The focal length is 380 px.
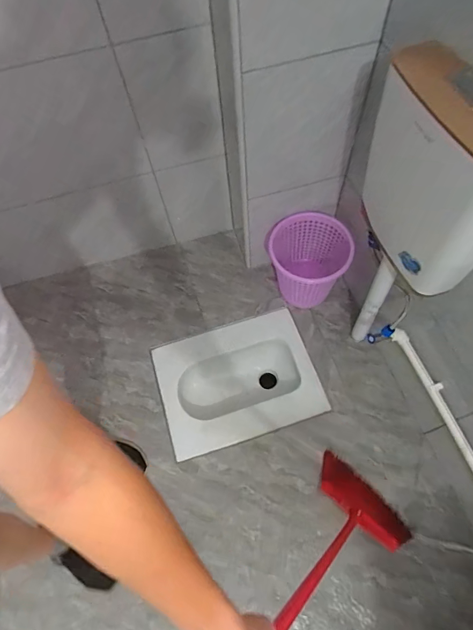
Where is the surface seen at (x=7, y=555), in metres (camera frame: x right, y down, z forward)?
(-0.473, 0.497, 0.792)

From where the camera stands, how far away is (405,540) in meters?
1.075

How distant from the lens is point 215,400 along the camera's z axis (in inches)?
57.88

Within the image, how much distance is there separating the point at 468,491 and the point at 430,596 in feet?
0.997

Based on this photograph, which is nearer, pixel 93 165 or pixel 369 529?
pixel 369 529

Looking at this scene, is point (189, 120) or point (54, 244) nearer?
point (189, 120)

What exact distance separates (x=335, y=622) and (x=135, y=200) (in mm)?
1439

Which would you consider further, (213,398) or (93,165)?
(213,398)

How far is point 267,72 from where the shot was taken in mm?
894

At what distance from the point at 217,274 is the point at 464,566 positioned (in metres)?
1.224

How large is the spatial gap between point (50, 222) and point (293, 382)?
107.8cm

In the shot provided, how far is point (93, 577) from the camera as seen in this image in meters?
1.047

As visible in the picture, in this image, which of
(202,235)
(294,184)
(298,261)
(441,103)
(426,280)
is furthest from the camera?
(202,235)

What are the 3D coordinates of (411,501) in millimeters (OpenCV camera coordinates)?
(530, 567, 1163)

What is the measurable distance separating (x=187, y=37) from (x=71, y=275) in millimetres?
969

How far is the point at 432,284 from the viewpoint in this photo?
827mm

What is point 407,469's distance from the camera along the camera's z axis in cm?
119.5

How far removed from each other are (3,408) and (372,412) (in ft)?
4.065

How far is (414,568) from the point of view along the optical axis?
1.085m

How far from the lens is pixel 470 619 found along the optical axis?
1.022m

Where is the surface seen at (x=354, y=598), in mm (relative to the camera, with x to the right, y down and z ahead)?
(328, 789, 1066)

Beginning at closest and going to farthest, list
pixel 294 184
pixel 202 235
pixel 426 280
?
pixel 426 280 → pixel 294 184 → pixel 202 235

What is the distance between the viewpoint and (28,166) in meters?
1.257
